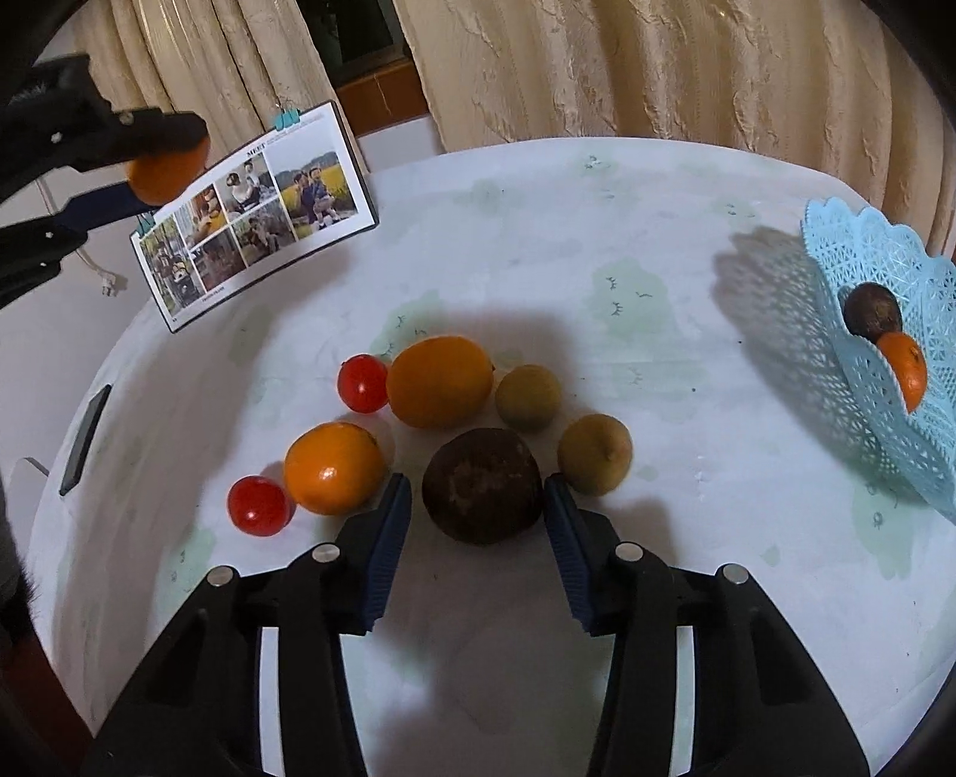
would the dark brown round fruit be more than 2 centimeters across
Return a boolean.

True

